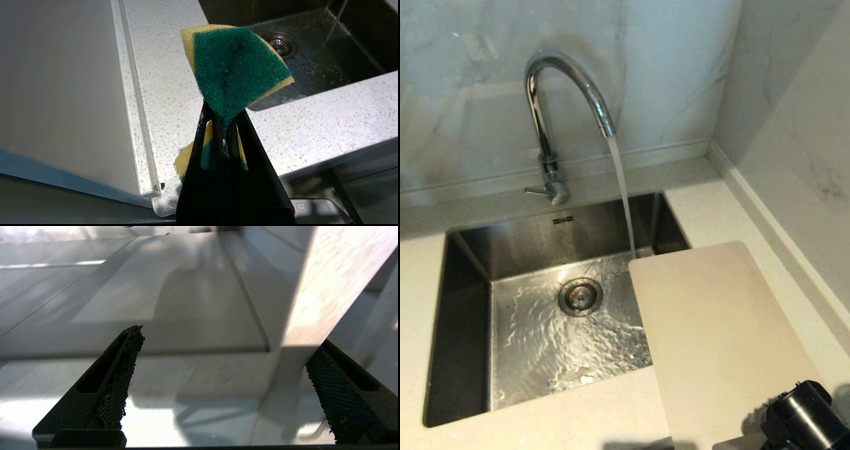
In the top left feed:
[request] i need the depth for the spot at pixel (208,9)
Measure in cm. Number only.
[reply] 64.2
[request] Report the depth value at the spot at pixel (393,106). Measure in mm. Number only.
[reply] 312
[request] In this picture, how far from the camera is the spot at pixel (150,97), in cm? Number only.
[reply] 32.3
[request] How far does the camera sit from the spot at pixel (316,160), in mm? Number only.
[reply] 281
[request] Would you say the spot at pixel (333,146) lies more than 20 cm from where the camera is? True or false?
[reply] True
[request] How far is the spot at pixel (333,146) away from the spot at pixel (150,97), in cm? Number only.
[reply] 26.6
